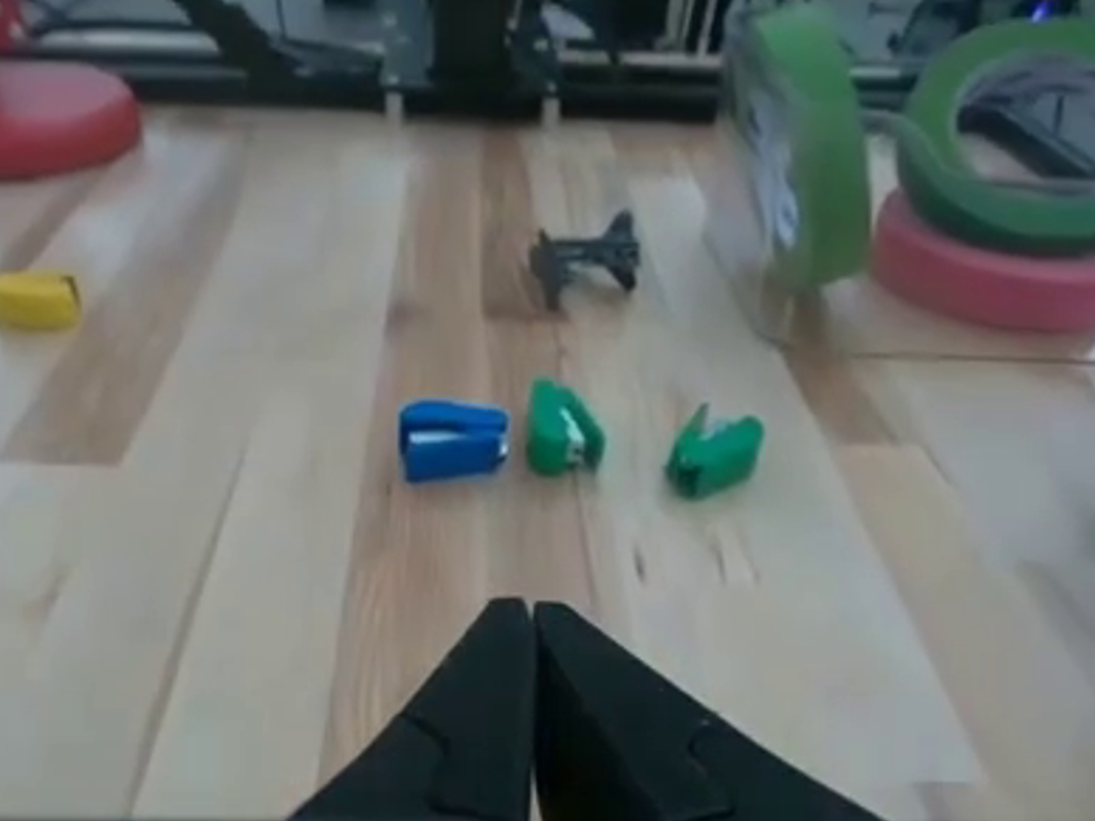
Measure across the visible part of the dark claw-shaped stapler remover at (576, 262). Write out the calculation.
True size ≈ 5.2 cm
Edges: (533, 273), (640, 246)
Size in the image = √((640 − 533)² + (273 − 246)²) = 110 px
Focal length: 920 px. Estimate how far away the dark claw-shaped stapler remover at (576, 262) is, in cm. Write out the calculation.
Distance from the camera = focal length × true size / size in the image = 920 × 5.2 / 110 = 43.5 cm
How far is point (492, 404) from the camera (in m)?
0.365
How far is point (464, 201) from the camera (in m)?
0.523
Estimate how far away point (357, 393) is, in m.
0.368
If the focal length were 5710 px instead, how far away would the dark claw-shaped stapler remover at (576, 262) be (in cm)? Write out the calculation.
Distance from the camera = focal length × true size / size in the image = 5710 × 5.2 / 110 = 269.9 cm
